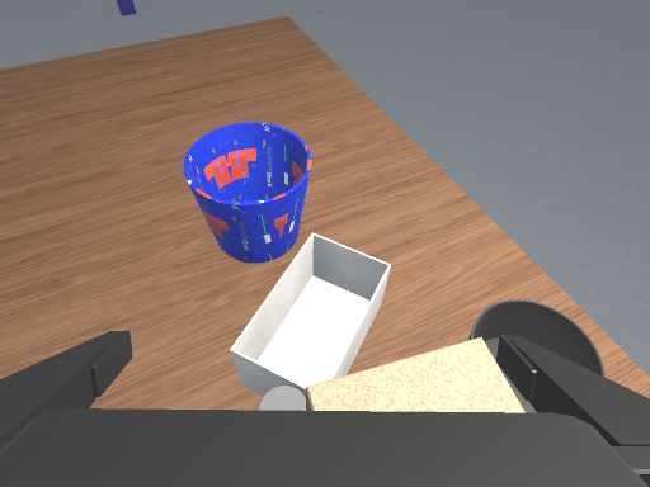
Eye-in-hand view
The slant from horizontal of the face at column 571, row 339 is 81 deg.
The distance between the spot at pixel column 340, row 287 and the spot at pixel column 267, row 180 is 15.5 centimeters.
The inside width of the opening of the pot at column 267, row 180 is 11.6 centimeters.
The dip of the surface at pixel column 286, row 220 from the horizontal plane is 82 deg.
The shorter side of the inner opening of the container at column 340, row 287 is 7.6 centimeters.
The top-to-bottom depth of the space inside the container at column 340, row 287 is 6.8 centimeters.
